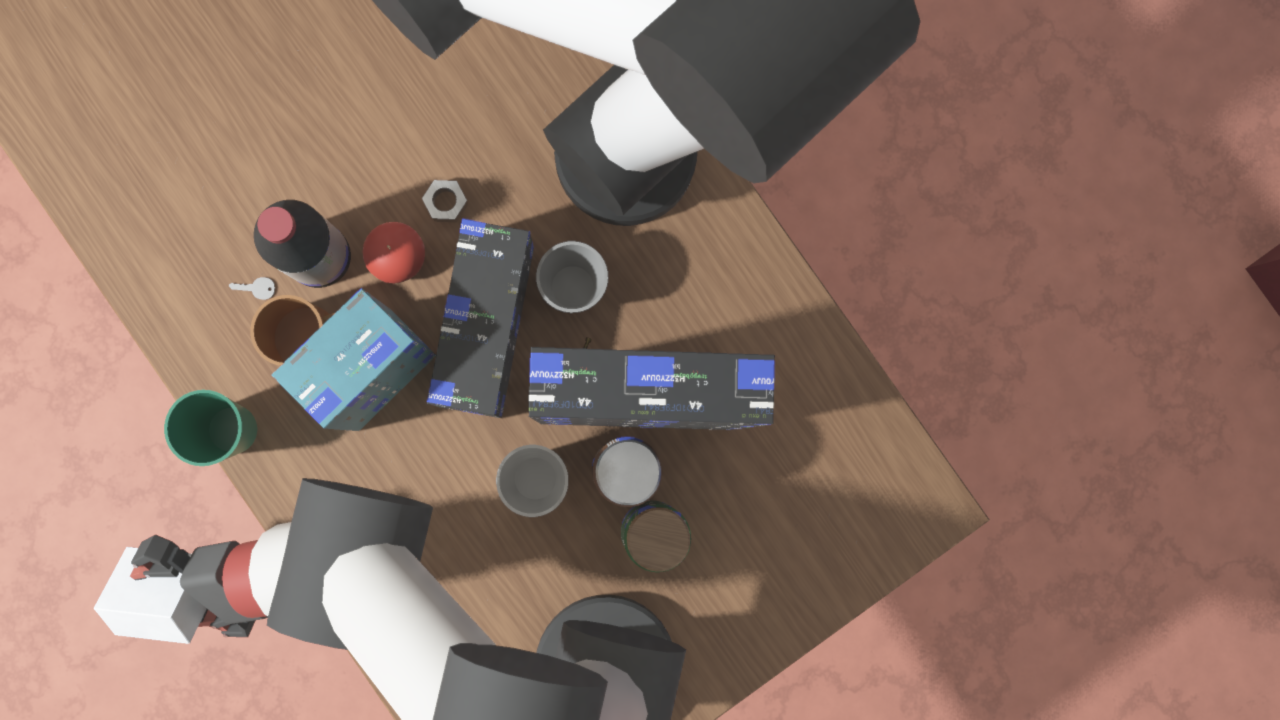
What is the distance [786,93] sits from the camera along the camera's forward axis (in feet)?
2.196

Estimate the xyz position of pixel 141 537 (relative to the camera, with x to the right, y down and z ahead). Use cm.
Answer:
(-79.9, 28.4, 202.7)

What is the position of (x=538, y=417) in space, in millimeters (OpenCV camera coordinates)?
(-80, 45, 1001)

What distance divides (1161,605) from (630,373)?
1459 millimetres

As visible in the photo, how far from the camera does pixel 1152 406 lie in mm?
2118

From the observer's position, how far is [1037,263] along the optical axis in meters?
2.126

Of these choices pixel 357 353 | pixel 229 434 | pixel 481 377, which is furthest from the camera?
pixel 229 434

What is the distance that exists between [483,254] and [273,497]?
330 mm

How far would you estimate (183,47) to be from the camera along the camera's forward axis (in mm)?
1288

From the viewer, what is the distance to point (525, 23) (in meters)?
0.784

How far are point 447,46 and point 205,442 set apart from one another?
576 millimetres

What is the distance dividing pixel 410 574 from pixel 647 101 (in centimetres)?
38.6

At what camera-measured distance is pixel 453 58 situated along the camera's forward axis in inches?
51.19

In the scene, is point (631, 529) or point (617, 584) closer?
point (631, 529)

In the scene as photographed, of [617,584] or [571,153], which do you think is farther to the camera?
[617,584]

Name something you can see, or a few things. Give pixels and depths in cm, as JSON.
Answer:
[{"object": "jar", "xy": [627, 471], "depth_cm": 113.0}, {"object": "cup", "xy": [532, 480], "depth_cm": 126.9}]

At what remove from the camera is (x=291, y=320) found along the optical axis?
1.270 meters

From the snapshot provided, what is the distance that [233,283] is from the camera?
127.1cm
